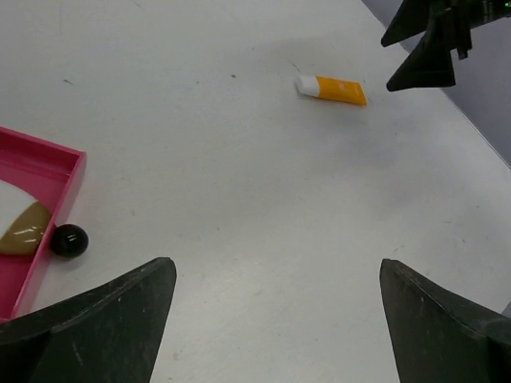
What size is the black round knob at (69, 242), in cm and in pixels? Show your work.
True size ≈ 2.9 cm
Endpoints: (69, 224), (69, 258)
Size in the image = 258 - 224 = 34 px
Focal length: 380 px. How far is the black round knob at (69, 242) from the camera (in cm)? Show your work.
Depth = focal length · true size / size in the image = 380 · 2.9 / 34 = 32.4 cm
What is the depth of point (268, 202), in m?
0.454
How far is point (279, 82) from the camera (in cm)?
55.5
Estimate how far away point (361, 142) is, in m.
0.563
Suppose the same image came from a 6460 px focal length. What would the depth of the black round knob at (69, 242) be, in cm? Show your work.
Depth = focal length · true size / size in the image = 6460 · 2.9 / 34 = 551.0 cm
